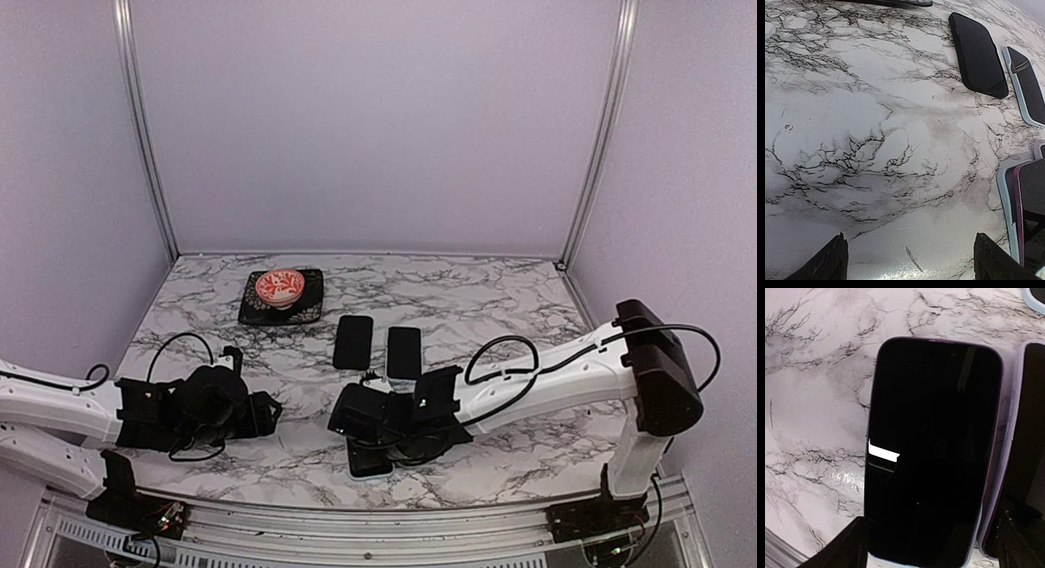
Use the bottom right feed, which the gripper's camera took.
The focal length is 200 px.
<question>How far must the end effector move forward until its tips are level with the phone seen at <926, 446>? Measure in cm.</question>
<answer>3.7cm</answer>
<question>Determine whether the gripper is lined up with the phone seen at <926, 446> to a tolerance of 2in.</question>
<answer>yep</answer>
